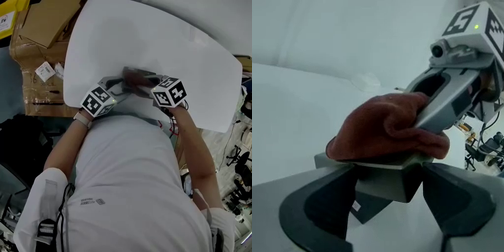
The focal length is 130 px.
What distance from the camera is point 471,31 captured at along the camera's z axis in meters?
0.088

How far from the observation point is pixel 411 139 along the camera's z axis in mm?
106

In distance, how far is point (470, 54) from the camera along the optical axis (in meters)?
0.106

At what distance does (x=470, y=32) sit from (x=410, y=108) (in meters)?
0.109

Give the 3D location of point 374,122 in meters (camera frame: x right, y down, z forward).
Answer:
(-0.002, -0.003, 0.103)

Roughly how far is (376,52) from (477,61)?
69.0cm

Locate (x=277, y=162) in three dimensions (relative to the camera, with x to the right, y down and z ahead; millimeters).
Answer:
(-135, 53, 148)

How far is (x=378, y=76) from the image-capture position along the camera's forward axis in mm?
848

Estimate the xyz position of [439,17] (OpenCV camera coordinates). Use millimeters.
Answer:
(593, -1048, 861)

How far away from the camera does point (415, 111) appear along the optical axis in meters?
0.115

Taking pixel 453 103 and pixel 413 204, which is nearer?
pixel 453 103

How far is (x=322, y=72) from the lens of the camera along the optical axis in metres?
0.517

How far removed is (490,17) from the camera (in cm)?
7.6

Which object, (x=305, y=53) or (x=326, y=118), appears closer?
(x=326, y=118)

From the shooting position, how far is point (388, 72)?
907mm

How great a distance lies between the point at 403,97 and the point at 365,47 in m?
0.618

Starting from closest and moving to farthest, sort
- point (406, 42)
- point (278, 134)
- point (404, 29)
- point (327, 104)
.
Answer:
1. point (278, 134)
2. point (327, 104)
3. point (404, 29)
4. point (406, 42)

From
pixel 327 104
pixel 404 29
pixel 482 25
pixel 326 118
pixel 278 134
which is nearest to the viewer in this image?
pixel 482 25

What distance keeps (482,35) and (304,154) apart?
0.891 ft

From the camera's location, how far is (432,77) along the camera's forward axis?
153 mm

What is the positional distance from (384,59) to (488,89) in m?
0.776

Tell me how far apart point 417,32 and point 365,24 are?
57.1 cm
